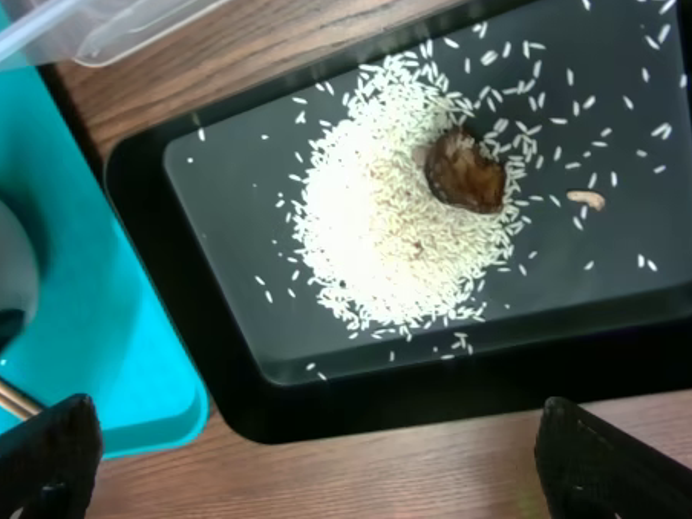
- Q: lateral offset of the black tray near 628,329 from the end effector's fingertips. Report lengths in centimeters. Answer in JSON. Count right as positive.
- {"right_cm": 15.9}
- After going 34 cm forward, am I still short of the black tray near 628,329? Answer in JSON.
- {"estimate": false}
